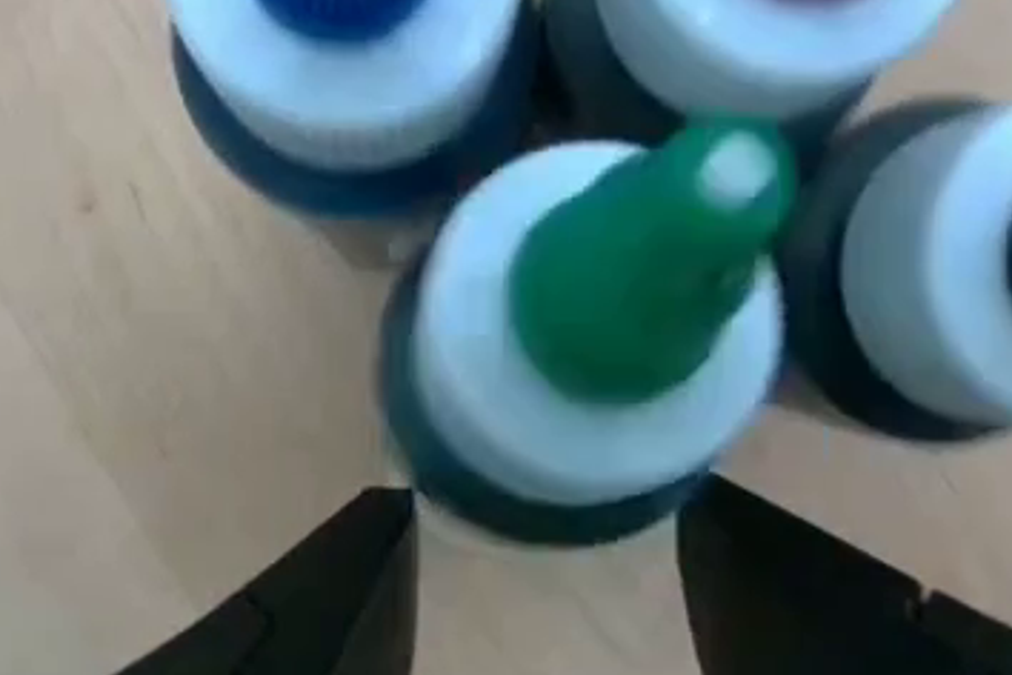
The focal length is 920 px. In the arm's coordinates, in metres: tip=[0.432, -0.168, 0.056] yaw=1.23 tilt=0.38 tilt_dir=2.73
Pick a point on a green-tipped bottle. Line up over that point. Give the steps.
Green-tipped bottle: at (616, 293)
Where the gripper would land: (555, 505)
Gap right in the image ≈ -0.001 m
Gap up in the image ≈ 0.022 m
Image right, in the arm's axes = (cos(yaw), sin(yaw)) = (cos(1.23), sin(1.23)) = (0.334, 0.942)
Image up, in the arm's axes = (-sin(yaw), cos(yaw)) = (-0.942, 0.334)
Move = gap right × image right + gap up × image up = -0.001 × (0.334, 0.942) + 0.022 × (-0.942, 0.334) = (-0.021, 0.006) m
New position = tip + move = (0.432, -0.168) + (-0.021, 0.006) = (0.411, -0.162) m
Distance to move = √((-0.021)² + 0.006²) = 0.022 m
Lined up before the move (within 0.02 m)? 0.022 ≥ 0.02, so no
